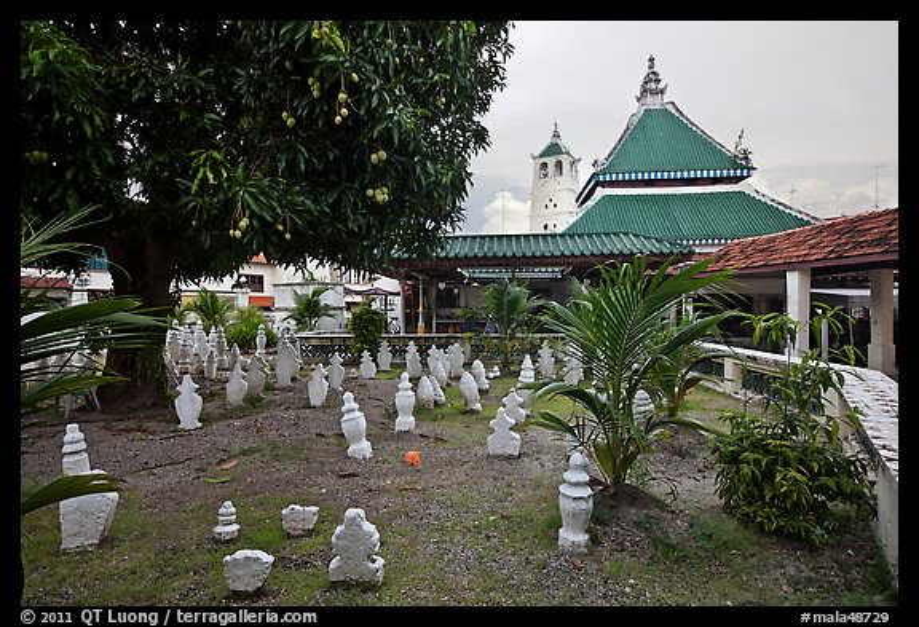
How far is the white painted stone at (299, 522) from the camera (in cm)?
331.4
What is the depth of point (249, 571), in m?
2.58
